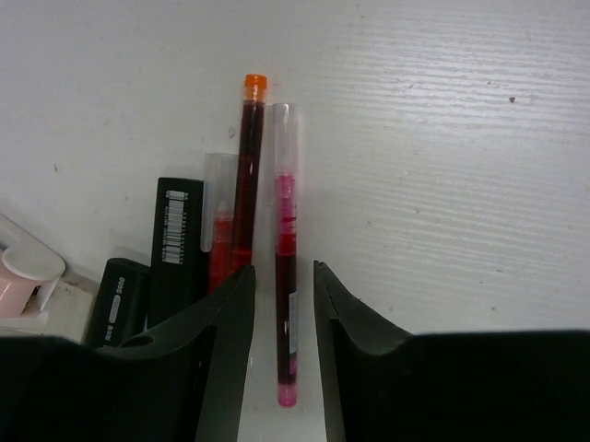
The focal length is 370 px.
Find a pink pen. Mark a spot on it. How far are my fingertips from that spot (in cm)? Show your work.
Where the fingertips would meet: at (284, 270), depth ~ 14.9 cm
Pink pen: at (286, 117), depth ~ 15.8 cm
Ahead = object depth - fingertip depth = 15.8 - 14.9 = 0.9 cm
Right of the fingertips ~ 0.1 cm
Down from the fingertips ~ -6.5 cm
Straight-line distance = sqrt(ahead**2 + right**2 + down**2) = sqrt(0.9**2 + 0.1**2 + (-6.5)**2) = 6.6 cm
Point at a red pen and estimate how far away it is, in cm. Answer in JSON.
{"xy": [254, 87], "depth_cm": 15.4}
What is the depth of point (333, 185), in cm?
16.1
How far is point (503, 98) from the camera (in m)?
0.147
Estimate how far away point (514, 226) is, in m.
0.154
